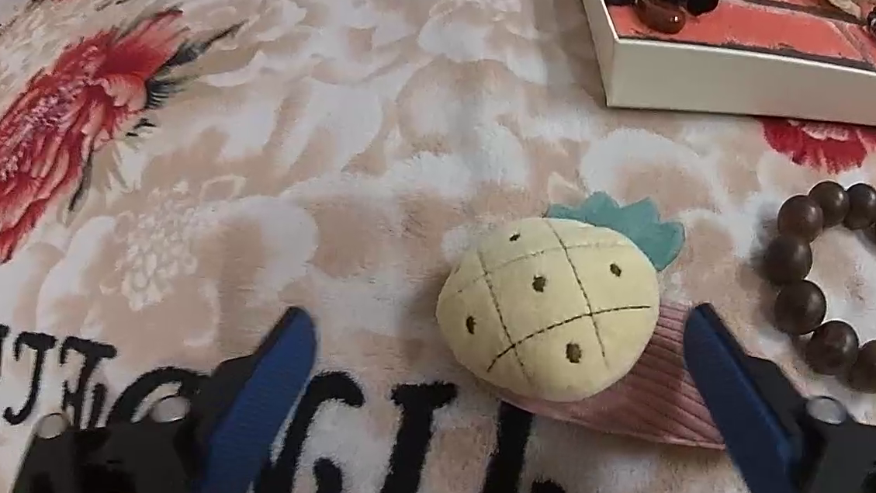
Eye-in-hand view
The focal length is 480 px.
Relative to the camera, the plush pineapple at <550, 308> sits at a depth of 110 mm.
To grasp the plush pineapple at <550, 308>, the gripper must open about 56 mm.
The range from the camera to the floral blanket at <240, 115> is 219 mm.
